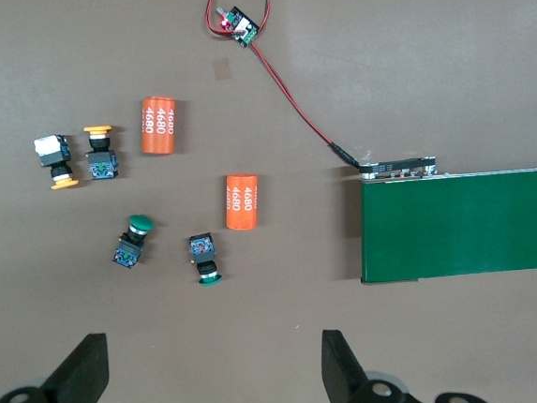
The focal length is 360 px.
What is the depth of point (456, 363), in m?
0.64
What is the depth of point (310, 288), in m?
0.61
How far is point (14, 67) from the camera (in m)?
0.53
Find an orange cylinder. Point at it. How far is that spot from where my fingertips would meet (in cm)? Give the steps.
Where the fingertips would meet: pixel (217, 340), depth ≈ 16.4 cm
Orange cylinder: pixel (242, 185), depth ≈ 52.9 cm
Ahead = object depth − fingertip depth = 52.9 − 16.4 = 36.5 cm
Right of the fingertips ≈ 1.4 cm
Down from the fingertips ≈ -8.8 cm
Distance = √(ahead² + right² + down²) = √(36.5² + 1.4² + (-8.8)²) = 37.6 cm
